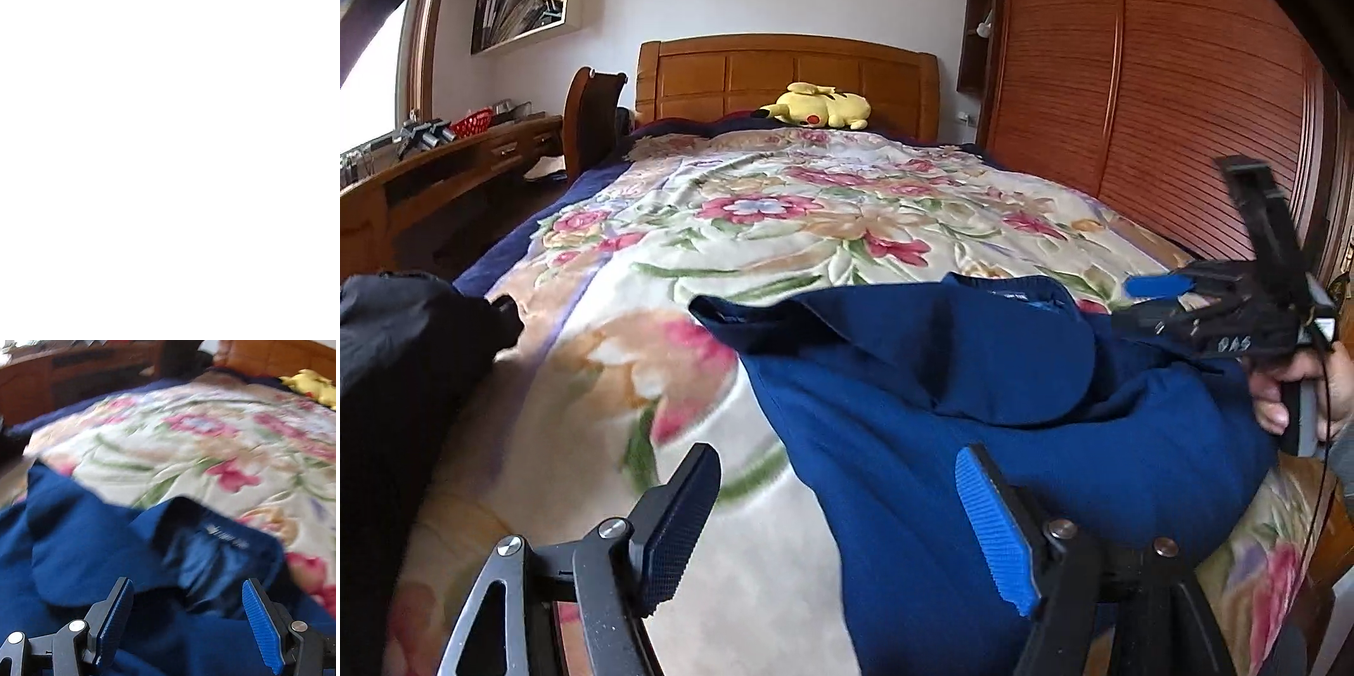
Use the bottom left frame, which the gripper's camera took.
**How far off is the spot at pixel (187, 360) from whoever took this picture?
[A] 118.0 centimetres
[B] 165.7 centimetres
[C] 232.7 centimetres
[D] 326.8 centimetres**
A

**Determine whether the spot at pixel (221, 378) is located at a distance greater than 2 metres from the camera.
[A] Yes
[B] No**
B

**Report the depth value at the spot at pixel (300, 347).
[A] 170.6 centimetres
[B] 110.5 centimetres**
B

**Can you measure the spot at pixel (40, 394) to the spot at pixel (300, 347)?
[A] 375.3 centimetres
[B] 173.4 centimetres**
B

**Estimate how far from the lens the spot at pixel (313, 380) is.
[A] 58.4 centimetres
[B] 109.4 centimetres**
B

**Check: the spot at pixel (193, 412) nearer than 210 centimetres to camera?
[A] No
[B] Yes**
B

